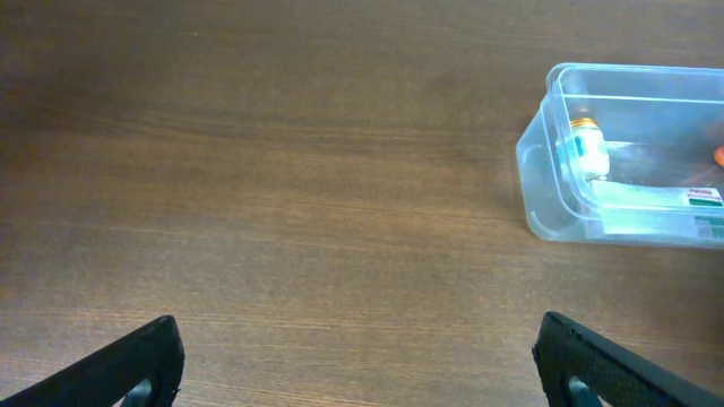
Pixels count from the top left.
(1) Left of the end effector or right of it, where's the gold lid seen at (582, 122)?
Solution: From what I can see, right.
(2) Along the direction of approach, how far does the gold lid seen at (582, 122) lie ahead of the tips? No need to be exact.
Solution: 11 inches forward.
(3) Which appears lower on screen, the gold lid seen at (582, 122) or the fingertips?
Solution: In the picture, the fingertips appear lower than the gold lid seen at (582, 122).
